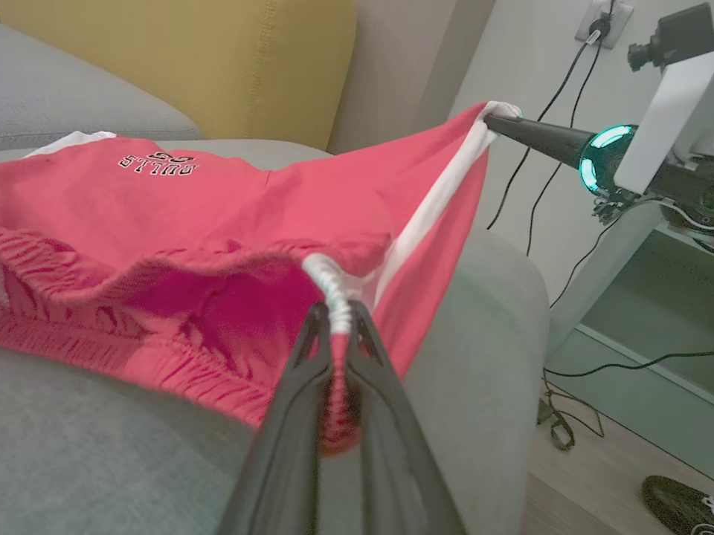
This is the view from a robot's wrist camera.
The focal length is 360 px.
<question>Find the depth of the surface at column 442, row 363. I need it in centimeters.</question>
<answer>about 25.0 centimeters</answer>
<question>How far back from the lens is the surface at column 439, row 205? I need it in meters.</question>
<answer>about 0.210 meters</answer>
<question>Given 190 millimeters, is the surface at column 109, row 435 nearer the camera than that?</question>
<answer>yep</answer>
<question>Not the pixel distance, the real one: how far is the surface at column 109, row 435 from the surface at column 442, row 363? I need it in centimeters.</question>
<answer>about 19.5 centimeters</answer>
